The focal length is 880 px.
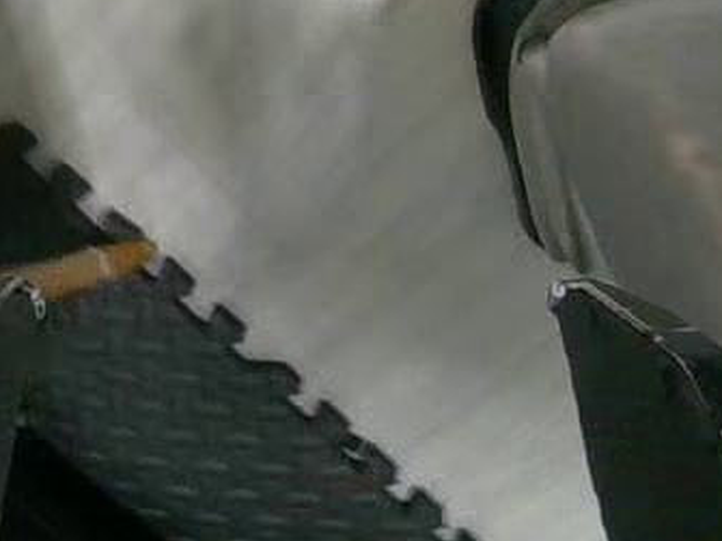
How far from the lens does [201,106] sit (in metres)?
0.61

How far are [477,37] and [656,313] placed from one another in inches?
20.17

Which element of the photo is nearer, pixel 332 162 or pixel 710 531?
pixel 710 531

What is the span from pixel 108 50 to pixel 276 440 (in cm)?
33.6

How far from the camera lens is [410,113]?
625 mm

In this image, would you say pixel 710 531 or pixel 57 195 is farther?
pixel 57 195

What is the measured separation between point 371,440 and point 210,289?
175mm

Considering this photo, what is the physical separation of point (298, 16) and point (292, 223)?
5.94 inches

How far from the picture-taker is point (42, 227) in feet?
2.05

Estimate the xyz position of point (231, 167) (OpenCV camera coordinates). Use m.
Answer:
(-0.094, -0.075, 0.630)

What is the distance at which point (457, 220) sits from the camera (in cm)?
65.6

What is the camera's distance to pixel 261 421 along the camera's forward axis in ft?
2.34

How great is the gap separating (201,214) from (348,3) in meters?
0.19

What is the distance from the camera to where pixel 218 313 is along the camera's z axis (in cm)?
67.2

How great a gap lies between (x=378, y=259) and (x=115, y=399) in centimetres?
24.0

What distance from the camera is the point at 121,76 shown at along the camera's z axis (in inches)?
23.59

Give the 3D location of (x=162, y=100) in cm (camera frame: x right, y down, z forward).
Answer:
(-14.1, -12.1, 60.8)

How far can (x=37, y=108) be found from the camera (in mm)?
603

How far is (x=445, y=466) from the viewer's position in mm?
697

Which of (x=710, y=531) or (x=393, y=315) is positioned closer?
(x=710, y=531)

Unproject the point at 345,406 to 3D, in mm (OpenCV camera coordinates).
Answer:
(-14, 103, 690)
